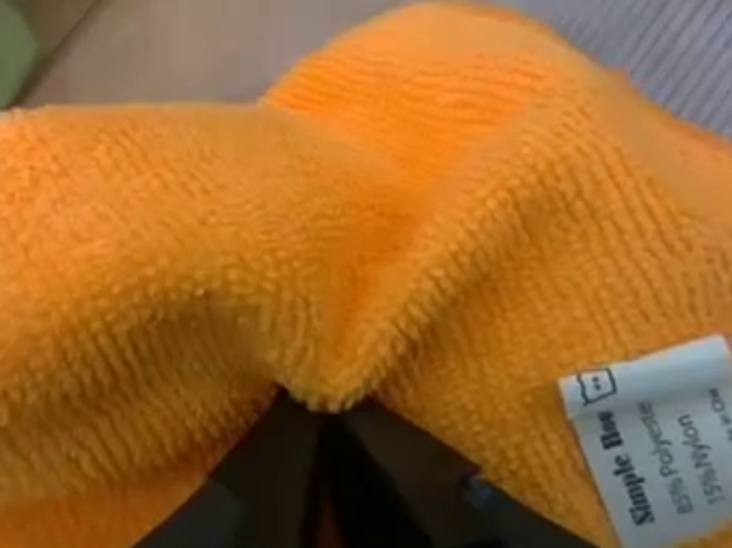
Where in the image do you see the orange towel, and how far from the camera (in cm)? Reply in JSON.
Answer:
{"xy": [312, 372], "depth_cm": 9.4}

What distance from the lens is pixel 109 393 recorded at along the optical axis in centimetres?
8.9

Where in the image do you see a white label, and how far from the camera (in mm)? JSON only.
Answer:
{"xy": [666, 443], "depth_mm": 100}

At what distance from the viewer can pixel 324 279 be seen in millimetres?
96

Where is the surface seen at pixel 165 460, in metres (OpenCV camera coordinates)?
(-0.029, 0.027, 0.095)

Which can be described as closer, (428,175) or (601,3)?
(428,175)

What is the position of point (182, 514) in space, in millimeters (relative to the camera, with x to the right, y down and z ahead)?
(-18, 23, 64)

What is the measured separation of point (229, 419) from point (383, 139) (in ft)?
0.165

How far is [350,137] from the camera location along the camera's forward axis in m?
0.114

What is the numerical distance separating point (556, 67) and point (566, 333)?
0.040 metres

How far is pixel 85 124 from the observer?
0.097 metres

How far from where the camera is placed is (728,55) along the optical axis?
17.7 cm

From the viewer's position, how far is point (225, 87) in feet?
0.655

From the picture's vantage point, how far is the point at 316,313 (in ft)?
0.309

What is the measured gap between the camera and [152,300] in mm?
87

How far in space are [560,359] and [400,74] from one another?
0.170ft

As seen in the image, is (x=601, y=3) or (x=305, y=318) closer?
(x=305, y=318)

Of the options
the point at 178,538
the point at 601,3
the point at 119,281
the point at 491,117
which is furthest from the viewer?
the point at 601,3
